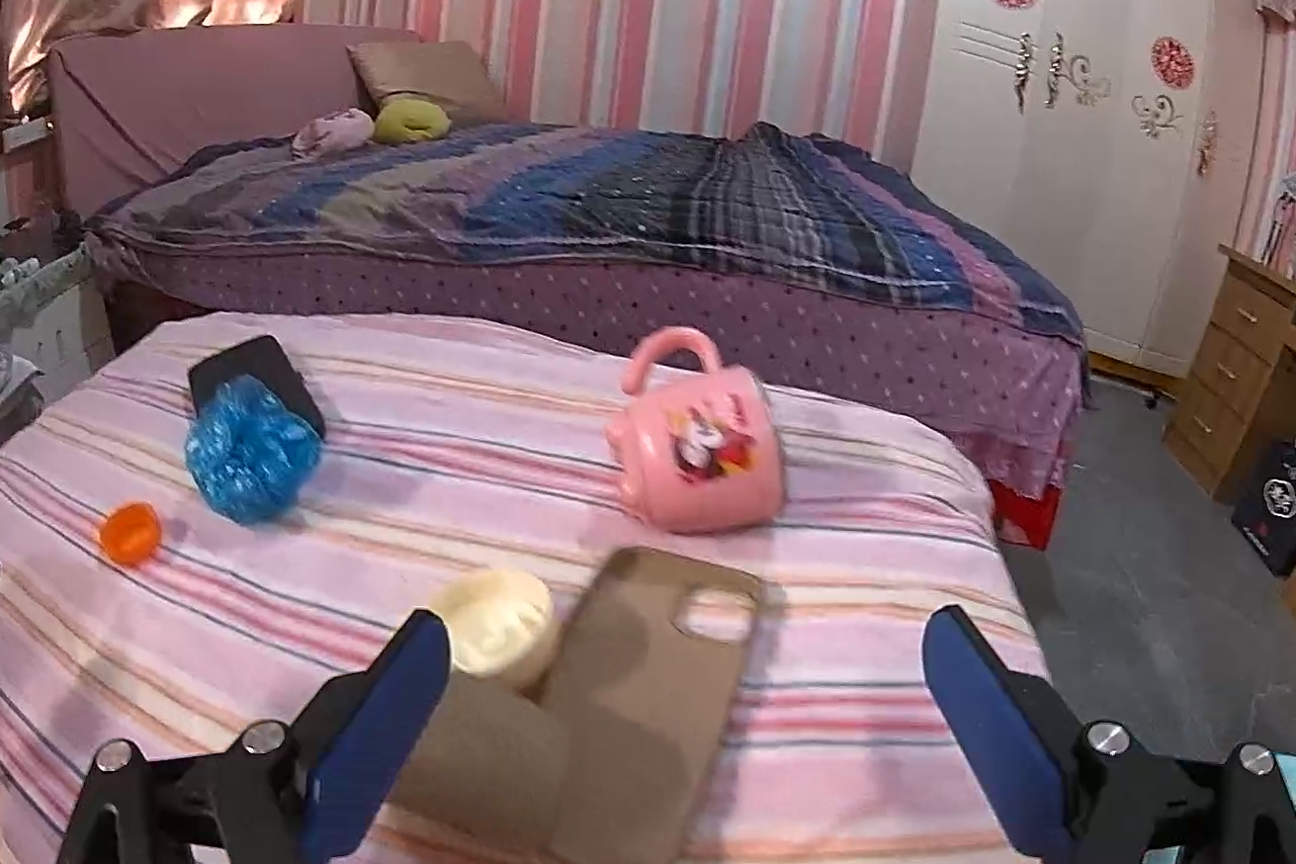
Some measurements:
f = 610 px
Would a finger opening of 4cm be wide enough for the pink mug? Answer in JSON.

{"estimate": false}

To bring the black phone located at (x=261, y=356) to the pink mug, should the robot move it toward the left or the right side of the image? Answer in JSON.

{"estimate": "right"}

